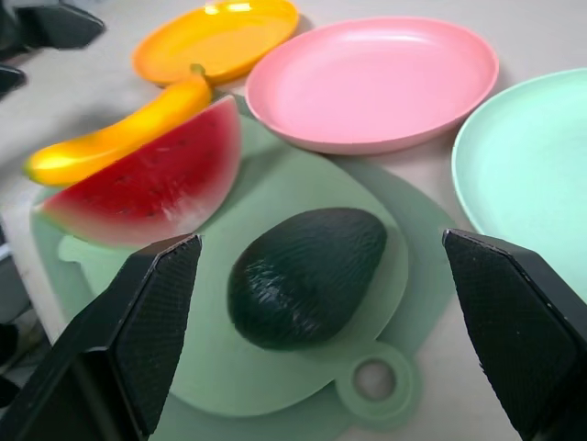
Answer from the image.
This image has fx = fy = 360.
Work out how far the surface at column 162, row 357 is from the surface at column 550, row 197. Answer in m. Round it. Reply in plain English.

Roughly 0.23m in a straight line.

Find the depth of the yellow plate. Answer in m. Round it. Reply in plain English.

It's roughly 0.46m from the lens.

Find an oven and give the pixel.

I can't tell, because I don't see any oven.

